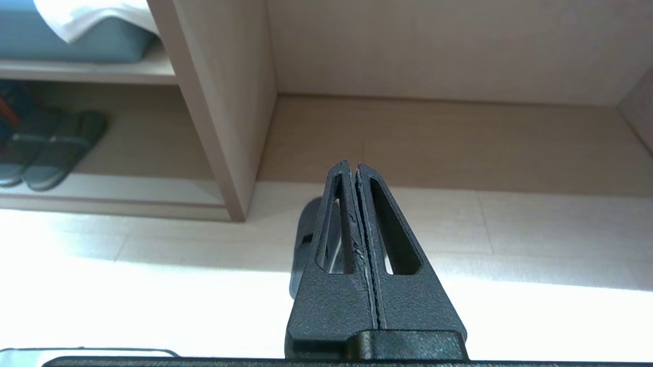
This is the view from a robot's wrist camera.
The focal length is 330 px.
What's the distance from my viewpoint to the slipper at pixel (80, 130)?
35.0 in.
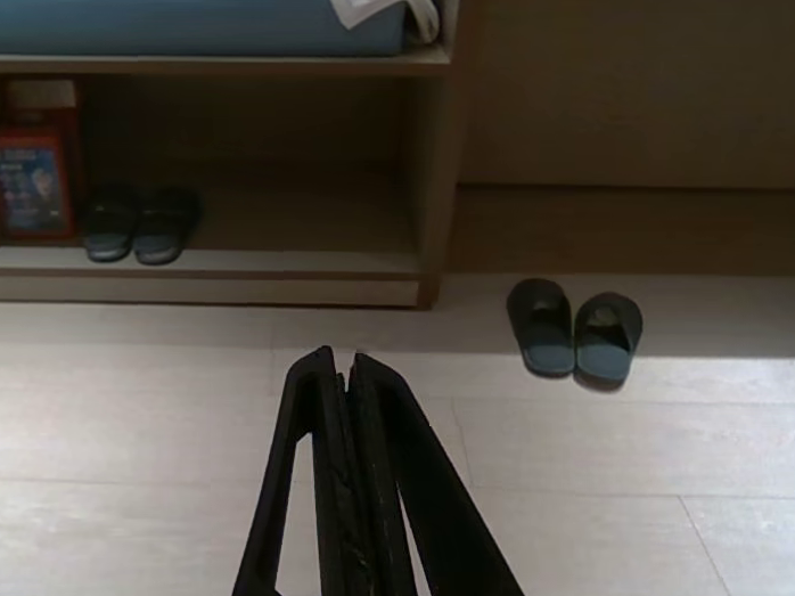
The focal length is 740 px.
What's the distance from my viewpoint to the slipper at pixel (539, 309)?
50.7 in.
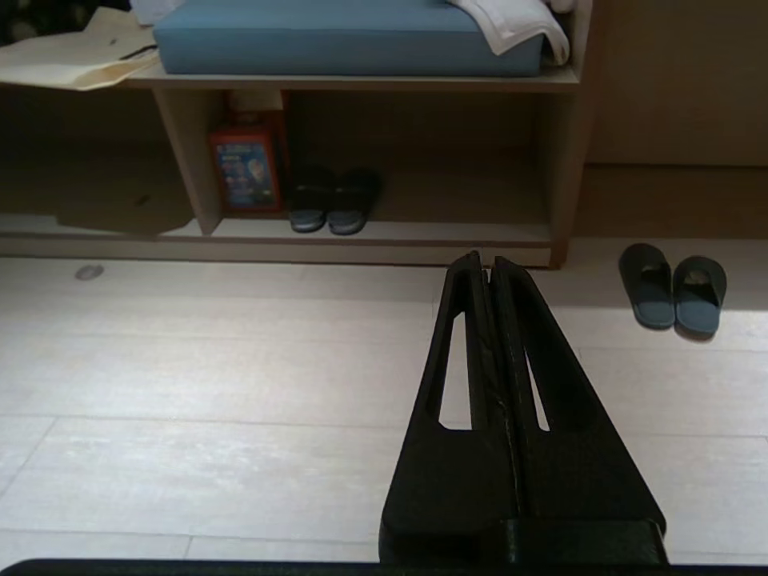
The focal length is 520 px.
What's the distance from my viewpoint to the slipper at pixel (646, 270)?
45.4 in.
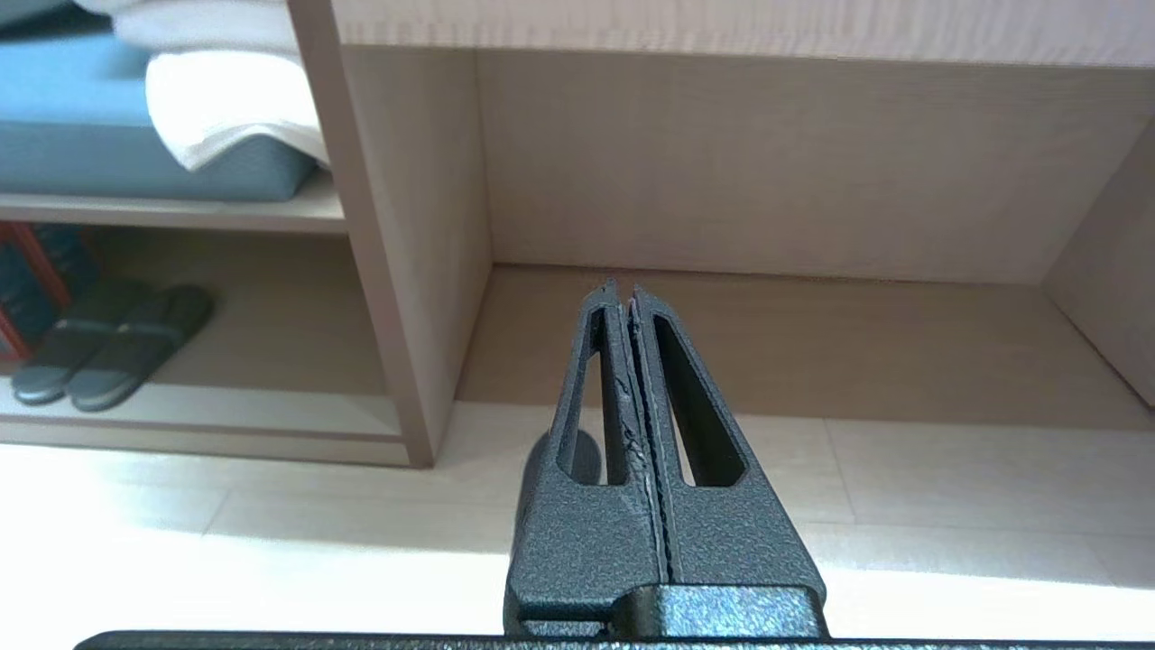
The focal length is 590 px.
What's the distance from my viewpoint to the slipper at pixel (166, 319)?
37.5 in.
